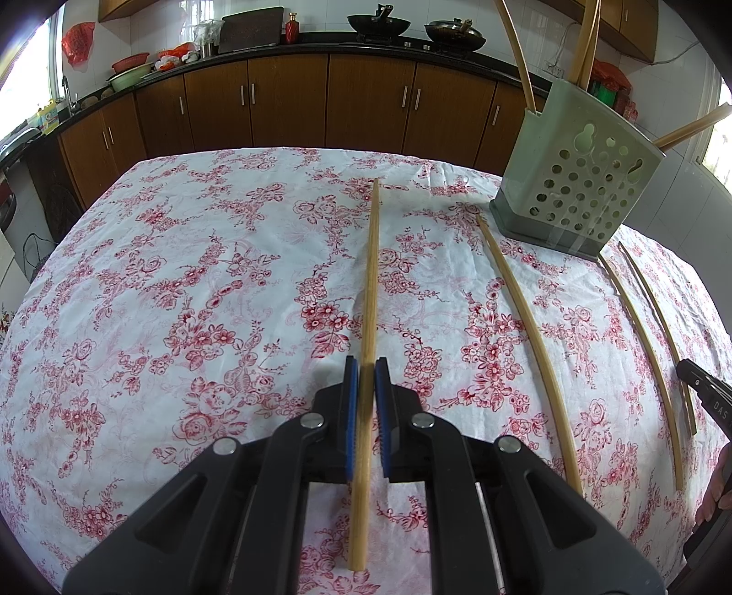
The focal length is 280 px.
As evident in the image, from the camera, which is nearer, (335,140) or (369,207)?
(369,207)

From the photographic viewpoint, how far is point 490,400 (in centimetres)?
12.7

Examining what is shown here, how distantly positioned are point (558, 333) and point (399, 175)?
20.6cm

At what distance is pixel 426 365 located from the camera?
137mm

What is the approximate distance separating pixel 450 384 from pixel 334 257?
0.344ft

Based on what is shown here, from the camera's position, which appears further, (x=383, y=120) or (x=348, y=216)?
(x=383, y=120)

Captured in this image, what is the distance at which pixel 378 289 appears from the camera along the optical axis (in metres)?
0.166

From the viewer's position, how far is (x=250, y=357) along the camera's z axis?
0.427ft

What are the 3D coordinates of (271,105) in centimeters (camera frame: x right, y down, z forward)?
(-44.3, -92.2, 105.7)

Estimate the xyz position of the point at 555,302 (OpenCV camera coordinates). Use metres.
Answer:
(0.143, 0.003, 0.176)

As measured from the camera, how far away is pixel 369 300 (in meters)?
0.156

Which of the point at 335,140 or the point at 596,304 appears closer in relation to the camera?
the point at 596,304

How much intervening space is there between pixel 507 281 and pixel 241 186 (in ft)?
0.782

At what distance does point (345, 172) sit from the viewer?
256 mm

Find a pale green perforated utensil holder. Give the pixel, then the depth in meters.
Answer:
[578, 183], 0.163 meters

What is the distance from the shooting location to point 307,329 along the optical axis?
14.4 centimetres

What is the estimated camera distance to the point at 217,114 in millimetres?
1060

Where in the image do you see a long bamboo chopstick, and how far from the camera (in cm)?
[372, 283], 16.4 cm

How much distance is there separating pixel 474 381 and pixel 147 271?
0.733 ft
